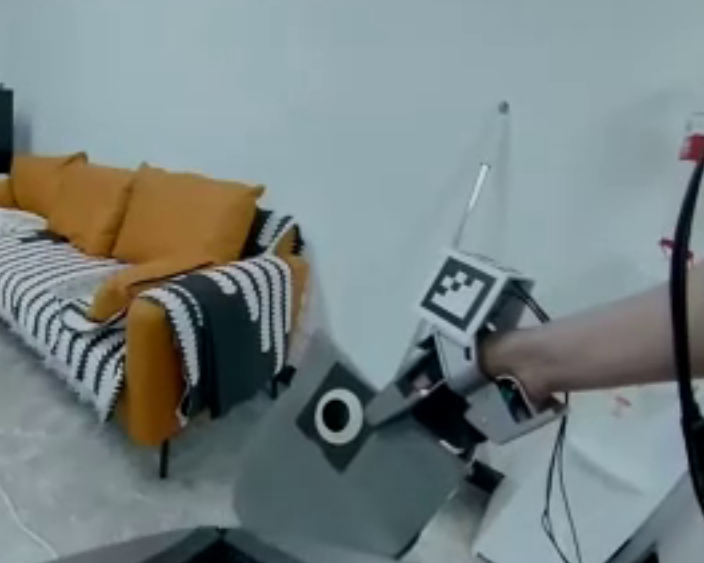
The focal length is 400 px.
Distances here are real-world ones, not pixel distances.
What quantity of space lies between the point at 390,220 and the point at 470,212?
9.01 inches

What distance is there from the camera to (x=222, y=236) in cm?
117.2

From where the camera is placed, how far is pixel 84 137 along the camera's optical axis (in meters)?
1.68

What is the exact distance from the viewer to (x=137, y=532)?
2.490 ft

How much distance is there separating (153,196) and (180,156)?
311mm

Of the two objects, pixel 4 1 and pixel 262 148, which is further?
pixel 4 1

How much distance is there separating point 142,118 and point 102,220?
0.53 m

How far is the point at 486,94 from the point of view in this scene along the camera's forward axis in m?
1.07

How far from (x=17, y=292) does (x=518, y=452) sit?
5.448ft

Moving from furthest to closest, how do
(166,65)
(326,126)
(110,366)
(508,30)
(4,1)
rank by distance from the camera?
(4,1) > (166,65) > (326,126) > (508,30) > (110,366)

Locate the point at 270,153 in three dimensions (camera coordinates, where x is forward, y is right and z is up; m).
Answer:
(1.340, -0.255, 0.434)

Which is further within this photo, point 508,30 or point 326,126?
point 326,126

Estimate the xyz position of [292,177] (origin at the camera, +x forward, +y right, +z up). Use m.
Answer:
(1.330, -0.185, 0.343)

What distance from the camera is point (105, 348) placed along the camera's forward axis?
2.735 ft

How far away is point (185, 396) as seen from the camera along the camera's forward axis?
860 millimetres

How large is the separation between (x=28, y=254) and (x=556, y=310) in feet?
5.64

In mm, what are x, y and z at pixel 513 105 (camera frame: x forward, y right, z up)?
(1056, 427, 447)

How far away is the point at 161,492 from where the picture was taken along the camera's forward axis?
0.90 m

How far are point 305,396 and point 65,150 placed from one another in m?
2.12

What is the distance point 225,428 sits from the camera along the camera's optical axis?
1.21 m

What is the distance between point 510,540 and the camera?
0.98m

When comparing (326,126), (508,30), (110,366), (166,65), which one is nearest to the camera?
(110,366)

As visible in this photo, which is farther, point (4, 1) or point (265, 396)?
point (4, 1)
